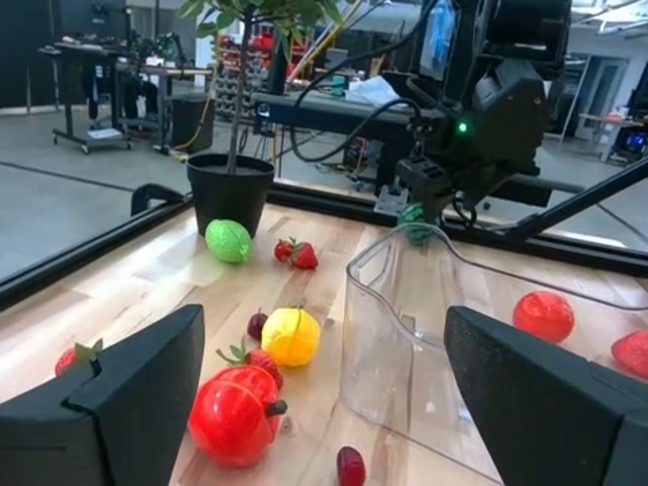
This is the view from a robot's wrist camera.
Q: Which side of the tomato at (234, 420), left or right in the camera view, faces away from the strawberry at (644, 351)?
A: left
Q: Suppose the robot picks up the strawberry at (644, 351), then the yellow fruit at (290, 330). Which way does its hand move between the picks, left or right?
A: left
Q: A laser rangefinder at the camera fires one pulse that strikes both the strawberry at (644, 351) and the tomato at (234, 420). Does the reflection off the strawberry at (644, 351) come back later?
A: yes
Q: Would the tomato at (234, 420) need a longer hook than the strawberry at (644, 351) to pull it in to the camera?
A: no
